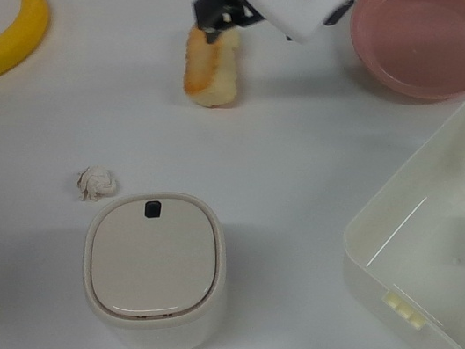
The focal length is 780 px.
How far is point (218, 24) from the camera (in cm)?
74.8
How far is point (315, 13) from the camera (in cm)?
61.5
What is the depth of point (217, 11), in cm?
71.3
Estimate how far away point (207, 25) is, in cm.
74.0
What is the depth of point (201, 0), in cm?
72.9
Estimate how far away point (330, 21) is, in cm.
79.0
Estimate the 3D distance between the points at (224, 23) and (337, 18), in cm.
11.6
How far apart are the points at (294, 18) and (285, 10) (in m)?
0.010
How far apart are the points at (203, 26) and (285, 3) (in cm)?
15.2
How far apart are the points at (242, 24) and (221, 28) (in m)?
0.024
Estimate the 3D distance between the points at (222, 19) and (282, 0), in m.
0.151
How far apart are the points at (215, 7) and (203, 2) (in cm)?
3.4
